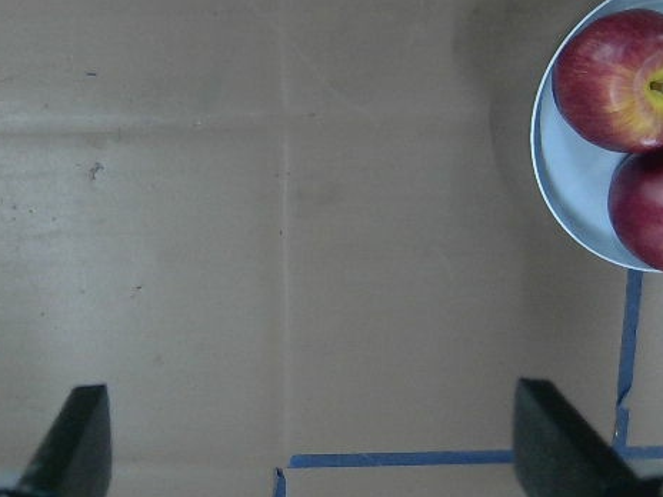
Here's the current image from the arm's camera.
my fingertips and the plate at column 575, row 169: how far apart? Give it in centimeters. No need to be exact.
32cm away.
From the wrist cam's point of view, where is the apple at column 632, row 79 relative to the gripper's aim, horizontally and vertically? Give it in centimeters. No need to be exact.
Shift 18cm to the right and 8cm up.
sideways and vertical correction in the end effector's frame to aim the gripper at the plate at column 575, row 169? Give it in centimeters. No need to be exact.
Shift 18cm to the right and 3cm up.
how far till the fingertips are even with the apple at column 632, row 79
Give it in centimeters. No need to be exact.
19cm ahead.
